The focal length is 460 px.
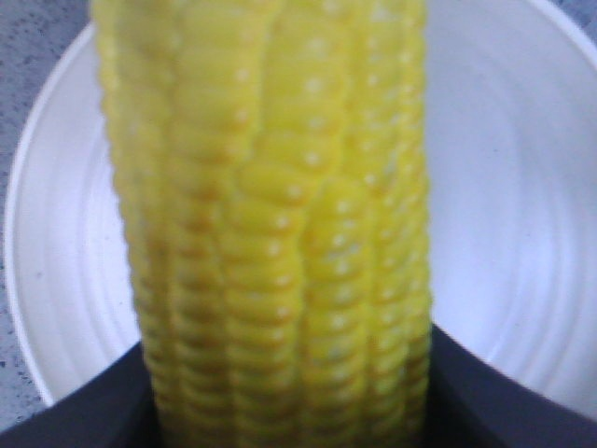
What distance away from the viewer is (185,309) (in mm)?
68

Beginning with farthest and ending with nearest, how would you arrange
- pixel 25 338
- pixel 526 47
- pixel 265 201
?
pixel 25 338 > pixel 526 47 > pixel 265 201

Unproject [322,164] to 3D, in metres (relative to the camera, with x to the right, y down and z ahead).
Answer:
(0.005, -0.005, 0.061)

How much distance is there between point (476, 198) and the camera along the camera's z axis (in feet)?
0.47

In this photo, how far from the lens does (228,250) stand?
0.205 feet

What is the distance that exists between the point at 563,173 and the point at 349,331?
0.328ft

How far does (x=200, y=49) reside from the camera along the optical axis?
0.188 ft

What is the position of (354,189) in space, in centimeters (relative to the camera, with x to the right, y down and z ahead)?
(0.9, -0.2, 6.3)

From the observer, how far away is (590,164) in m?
0.13

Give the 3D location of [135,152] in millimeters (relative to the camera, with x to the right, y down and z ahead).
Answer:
(-21, -7, 64)

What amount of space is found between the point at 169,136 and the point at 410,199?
37mm

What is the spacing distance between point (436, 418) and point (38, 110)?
0.15 m

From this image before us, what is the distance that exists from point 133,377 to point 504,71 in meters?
0.12

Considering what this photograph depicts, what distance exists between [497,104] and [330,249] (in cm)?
9.7

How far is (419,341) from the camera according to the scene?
0.251 ft

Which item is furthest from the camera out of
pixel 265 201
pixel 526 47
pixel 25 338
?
pixel 25 338

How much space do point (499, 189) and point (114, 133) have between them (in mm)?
116

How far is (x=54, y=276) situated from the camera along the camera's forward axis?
0.16m

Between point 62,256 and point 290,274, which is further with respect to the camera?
point 62,256

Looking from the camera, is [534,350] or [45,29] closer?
[534,350]

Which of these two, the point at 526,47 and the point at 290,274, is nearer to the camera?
the point at 290,274

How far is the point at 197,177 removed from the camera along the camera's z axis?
0.06 m

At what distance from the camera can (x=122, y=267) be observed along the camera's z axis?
6.54 inches
